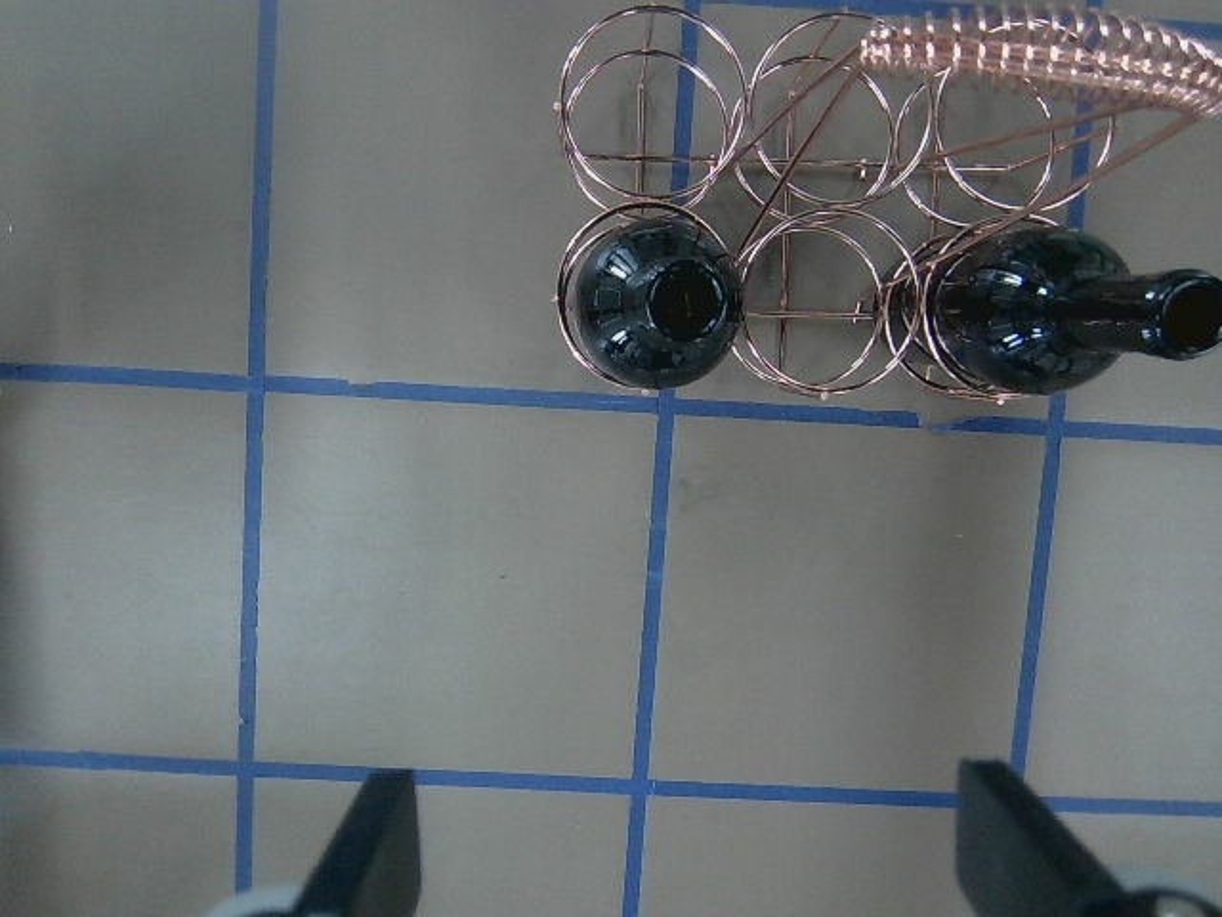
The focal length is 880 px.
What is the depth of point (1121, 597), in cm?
54.2
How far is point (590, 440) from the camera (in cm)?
52.6
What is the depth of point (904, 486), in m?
0.533
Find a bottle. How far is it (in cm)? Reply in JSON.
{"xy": [659, 291], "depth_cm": 27.0}
